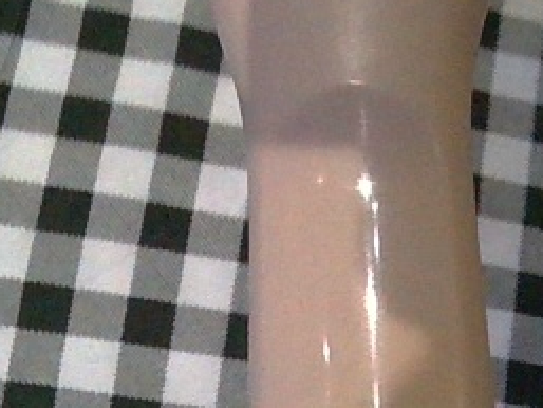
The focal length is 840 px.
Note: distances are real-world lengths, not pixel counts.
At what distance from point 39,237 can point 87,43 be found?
0.043 m

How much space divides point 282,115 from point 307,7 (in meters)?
0.011

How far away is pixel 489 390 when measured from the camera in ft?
0.244

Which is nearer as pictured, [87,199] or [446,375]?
[446,375]

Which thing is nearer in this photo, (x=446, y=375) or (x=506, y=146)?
(x=446, y=375)

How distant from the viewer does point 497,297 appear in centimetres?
18.6

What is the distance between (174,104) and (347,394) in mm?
121

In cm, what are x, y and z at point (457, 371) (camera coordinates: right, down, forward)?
(1.6, 1.5, 7.2)

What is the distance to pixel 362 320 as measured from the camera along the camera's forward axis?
0.238 feet

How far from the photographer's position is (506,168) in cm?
19.4

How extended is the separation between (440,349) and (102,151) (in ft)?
0.389

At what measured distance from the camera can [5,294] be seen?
0.545ft

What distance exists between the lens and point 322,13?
85 mm

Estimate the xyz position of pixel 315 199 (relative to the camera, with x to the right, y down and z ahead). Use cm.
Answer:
(0.4, 0.0, 7.8)

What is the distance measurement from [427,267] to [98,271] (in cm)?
10.7

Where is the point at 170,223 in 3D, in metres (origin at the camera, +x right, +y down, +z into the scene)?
(-0.021, 0.004, 0.176)

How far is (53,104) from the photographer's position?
0.179 meters

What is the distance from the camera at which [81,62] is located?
18.2 centimetres

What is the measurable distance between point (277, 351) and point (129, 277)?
10.0cm

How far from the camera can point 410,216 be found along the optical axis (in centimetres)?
7.7
